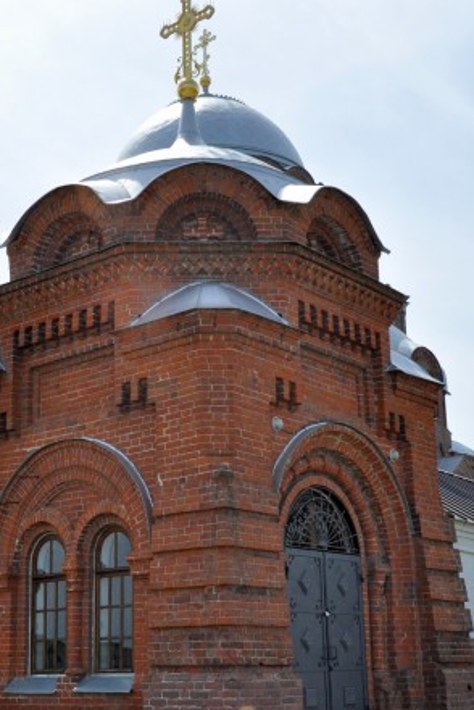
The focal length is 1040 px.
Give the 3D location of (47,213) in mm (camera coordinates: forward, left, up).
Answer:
(12940, 2363, 1760)

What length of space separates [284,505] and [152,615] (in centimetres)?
200

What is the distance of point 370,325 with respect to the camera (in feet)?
43.1

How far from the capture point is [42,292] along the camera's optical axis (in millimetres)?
12370

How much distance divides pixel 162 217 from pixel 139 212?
0.28 m

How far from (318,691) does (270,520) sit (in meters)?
2.42

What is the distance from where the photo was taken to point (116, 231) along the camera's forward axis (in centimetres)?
1208

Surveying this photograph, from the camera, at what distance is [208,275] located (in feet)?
38.5

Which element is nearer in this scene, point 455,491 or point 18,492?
point 18,492

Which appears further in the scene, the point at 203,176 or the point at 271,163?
the point at 271,163

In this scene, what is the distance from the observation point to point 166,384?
10.6 m

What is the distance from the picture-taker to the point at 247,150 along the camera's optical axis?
15288 millimetres

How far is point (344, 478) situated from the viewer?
40.4 feet

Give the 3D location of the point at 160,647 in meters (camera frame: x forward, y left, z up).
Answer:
(9.67, 0.72, -2.77)

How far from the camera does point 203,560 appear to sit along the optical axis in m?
9.66

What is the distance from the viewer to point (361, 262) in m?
13.5

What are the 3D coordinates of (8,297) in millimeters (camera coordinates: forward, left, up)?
(12774, 2826, 712)

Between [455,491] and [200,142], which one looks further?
[455,491]

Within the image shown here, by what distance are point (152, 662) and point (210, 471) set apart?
189 centimetres

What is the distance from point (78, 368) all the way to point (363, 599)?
4338mm

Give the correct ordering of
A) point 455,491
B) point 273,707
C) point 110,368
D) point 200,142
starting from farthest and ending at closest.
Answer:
point 455,491
point 200,142
point 110,368
point 273,707

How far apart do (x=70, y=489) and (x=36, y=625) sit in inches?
64.2

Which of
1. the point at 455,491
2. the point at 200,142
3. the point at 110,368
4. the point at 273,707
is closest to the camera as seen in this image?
the point at 273,707
